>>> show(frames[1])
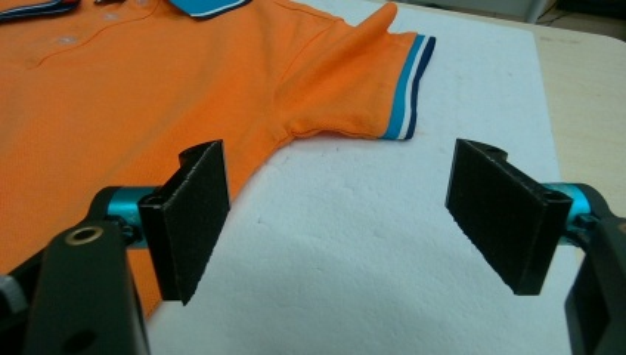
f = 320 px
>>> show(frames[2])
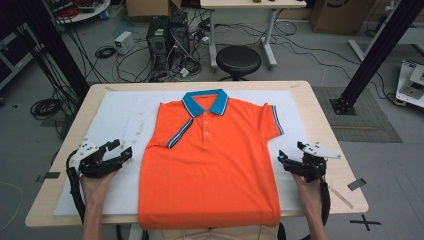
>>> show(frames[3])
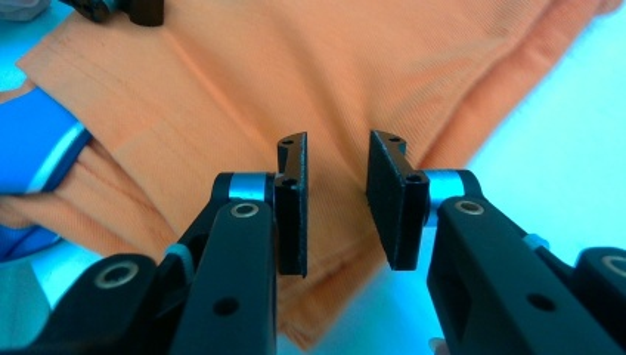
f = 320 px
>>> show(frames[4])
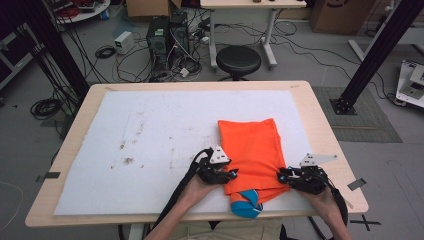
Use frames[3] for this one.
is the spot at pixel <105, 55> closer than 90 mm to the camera No
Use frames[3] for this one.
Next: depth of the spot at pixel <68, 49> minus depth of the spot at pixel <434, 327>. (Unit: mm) 67 mm
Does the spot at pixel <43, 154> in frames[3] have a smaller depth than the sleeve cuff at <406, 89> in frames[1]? Yes
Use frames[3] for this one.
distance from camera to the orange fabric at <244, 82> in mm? 139 mm
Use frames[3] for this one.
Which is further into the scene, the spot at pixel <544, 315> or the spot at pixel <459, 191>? The spot at pixel <459, 191>
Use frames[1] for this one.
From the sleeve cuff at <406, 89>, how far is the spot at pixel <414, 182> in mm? 84 mm
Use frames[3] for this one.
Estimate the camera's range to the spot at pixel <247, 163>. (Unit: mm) 121 mm
